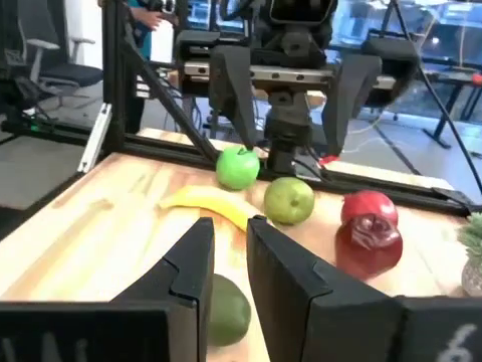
Query: In the photo, does the dark red apple at pixel (367, 236) lie right or left of the green apple at pixel (238, 162)?
Result: right
Query: The yellow banana is fixed in place; which horizontal direction should the dark red apple at pixel (367, 236) be shifted to reach it?
Result: left
Query: I'm curious, is the green apple at pixel (238, 162) narrower than 50 millimetres? Answer yes or no.
Result: no
Query: Which way, closer to the camera or farther from it, must the dark red apple at pixel (367, 236) be carried to arrive at the green apple at pixel (238, 162)?
Result: farther
Query: The dark red apple at pixel (367, 236) doesn't move. Which direction in the frame, up or down, does the green apple at pixel (238, 162) have to travel to reach it?
Result: down
